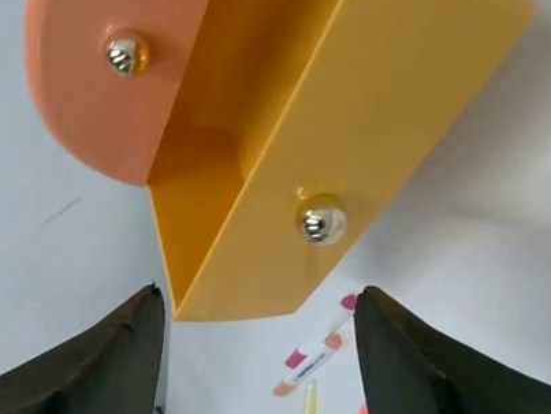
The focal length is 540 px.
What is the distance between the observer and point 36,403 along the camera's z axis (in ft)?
0.231

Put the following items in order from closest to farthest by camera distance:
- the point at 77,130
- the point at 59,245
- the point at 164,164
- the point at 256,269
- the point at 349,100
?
the point at 349,100, the point at 256,269, the point at 77,130, the point at 164,164, the point at 59,245

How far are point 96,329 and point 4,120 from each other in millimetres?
785

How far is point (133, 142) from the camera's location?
31.4 centimetres

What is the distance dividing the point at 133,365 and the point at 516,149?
269 mm

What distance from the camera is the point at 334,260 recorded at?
29.2cm

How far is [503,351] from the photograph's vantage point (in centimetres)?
31.3

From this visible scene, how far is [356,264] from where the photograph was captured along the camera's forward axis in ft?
1.436

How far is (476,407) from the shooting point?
0.222ft

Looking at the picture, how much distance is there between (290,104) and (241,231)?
2.92 inches

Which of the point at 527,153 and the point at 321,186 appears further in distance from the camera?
the point at 527,153

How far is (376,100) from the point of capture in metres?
0.203

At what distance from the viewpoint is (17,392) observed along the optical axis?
0.077m

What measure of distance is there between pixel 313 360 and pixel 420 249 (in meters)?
0.168

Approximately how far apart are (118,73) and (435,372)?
22.3 centimetres

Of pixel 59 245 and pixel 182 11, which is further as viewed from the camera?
pixel 59 245

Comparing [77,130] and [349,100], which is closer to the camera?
[349,100]

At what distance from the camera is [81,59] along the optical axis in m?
0.264

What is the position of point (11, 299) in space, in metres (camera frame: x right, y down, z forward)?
(-0.414, 0.146, 0.831)

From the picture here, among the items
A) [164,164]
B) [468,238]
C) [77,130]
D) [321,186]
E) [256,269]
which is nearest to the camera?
[321,186]

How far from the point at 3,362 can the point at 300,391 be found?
56.9cm

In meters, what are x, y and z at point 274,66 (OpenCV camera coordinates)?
(-0.001, -0.090, 0.348)

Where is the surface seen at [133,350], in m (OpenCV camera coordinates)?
(-0.029, 0.030, 0.110)
